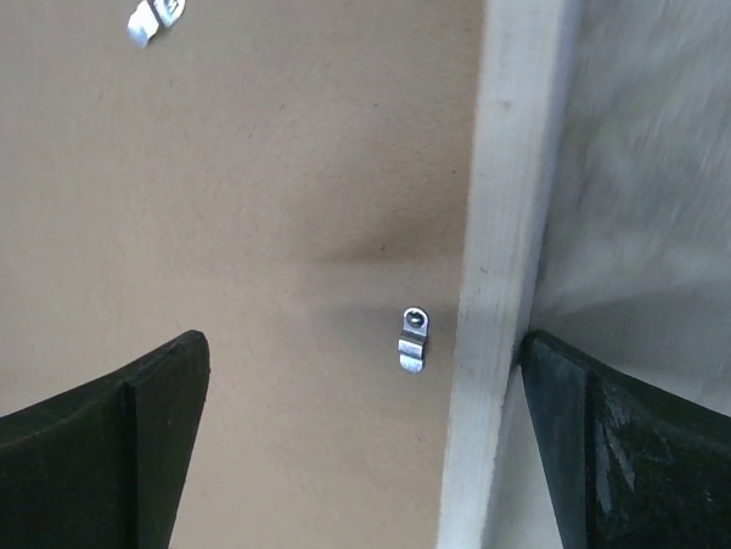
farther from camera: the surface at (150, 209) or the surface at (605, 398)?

surface at (150, 209)

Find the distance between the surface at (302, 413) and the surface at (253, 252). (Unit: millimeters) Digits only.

66

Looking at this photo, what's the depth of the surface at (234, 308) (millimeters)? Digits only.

196

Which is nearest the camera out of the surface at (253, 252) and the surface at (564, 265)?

surface at (564, 265)

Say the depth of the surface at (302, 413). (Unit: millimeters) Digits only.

203

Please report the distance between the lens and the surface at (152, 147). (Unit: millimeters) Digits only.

181

